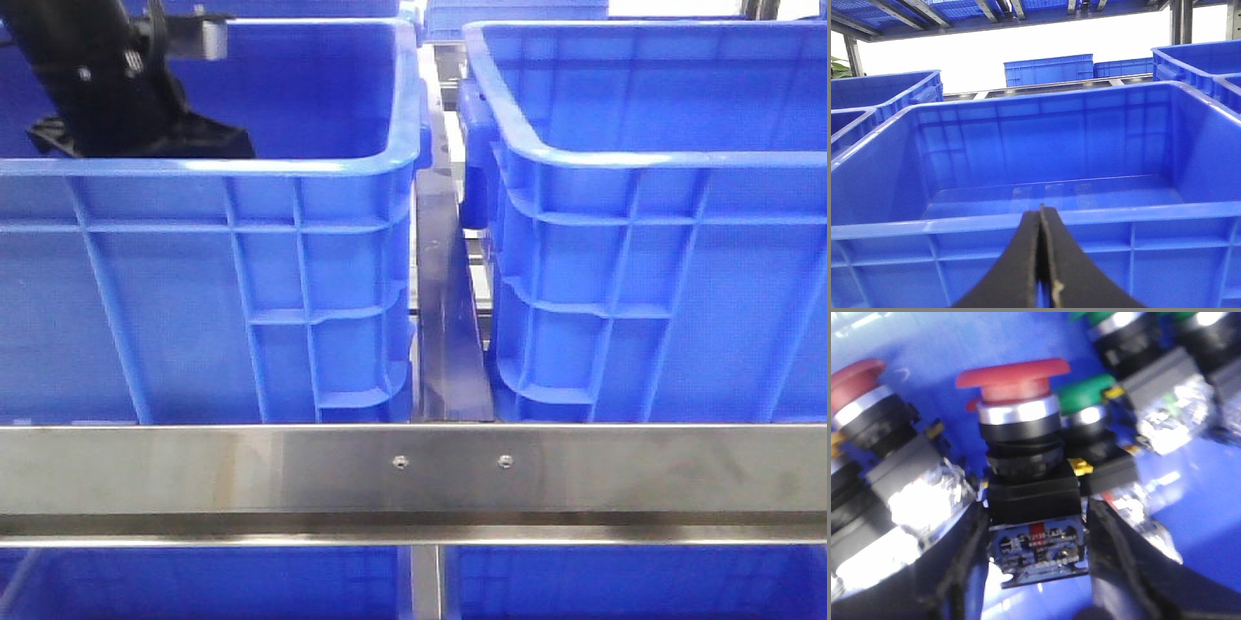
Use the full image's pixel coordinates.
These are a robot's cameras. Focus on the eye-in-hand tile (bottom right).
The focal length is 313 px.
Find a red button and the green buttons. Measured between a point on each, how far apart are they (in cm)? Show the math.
Red button: pixel (1016, 382), depth ≈ 10.0 cm
Green buttons: pixel (1083, 391), depth ≈ 13.7 cm
Offset across the image ≈ 2.7 cm
Depth offset = 13.7 - 10.0 = 3.7 cm
Straight-line distance = √(offset across the image² + depth offset²) = √(2.7² + 3.7²) = 4.6 cm
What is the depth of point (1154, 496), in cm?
18.1
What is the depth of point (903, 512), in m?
0.142
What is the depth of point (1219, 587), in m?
0.068
